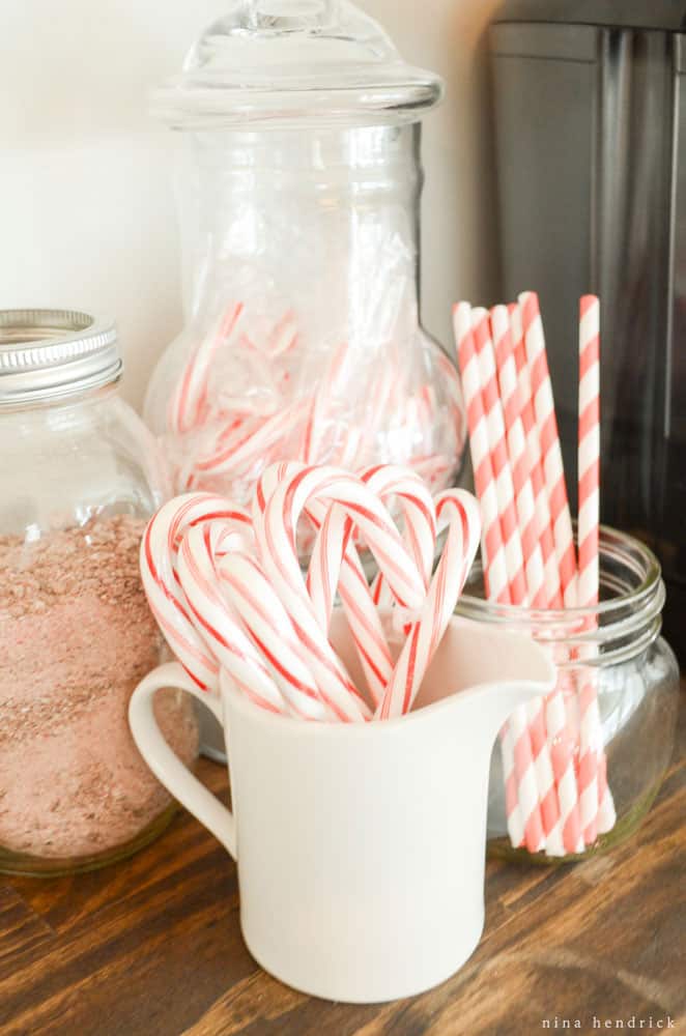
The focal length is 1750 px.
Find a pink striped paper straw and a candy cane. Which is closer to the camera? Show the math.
Pink striped paper straw: pixel (565, 565), depth ≈ 61.3 cm
Candy cane: pixel (286, 564), depth ≈ 52.7 cm
Comparison: 52.7 < 61.3
Answer: candy cane
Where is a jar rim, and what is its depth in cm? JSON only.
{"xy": [597, 621], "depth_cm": 60.6}
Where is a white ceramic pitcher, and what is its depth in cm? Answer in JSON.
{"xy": [360, 817], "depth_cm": 52.7}
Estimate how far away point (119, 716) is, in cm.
59.0
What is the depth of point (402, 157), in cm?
66.0
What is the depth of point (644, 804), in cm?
62.0
